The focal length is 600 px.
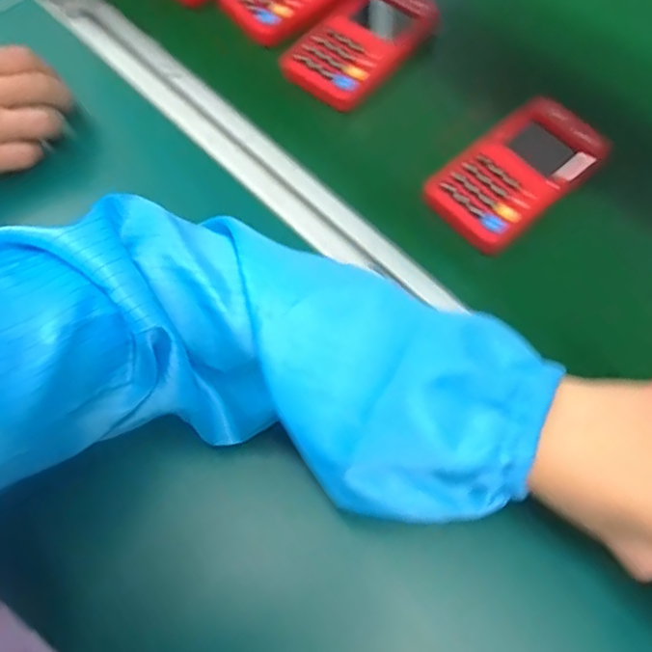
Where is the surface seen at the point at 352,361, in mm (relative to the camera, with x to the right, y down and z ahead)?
(12, 16, 264)

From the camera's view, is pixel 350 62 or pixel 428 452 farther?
pixel 350 62

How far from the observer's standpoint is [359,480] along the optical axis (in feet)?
0.853

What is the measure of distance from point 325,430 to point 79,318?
0.381 feet

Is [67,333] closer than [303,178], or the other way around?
[67,333]

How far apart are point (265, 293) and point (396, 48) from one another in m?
0.314

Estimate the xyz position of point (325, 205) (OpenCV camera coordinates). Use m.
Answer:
(0.000, -0.092, 0.455)

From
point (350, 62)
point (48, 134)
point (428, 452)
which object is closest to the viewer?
point (428, 452)

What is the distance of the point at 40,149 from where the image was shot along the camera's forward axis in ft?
1.444

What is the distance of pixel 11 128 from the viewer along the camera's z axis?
1.379 ft

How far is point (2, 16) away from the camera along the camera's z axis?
538 mm

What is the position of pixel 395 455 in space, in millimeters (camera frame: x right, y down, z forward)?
(29, 54, 249)

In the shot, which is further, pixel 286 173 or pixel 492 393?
pixel 286 173

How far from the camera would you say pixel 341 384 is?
0.859ft

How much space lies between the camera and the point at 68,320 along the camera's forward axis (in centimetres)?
25.1

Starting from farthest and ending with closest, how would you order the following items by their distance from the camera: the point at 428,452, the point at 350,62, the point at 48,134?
1. the point at 350,62
2. the point at 48,134
3. the point at 428,452

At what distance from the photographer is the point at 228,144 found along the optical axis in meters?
0.481

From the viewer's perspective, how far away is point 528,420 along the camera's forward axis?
0.249 metres

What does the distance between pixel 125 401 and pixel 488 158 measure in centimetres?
31.5

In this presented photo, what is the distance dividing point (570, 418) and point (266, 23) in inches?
16.85

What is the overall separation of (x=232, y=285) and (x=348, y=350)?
0.210 feet

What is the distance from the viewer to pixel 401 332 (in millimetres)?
260

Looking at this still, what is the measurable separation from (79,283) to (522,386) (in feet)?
0.647
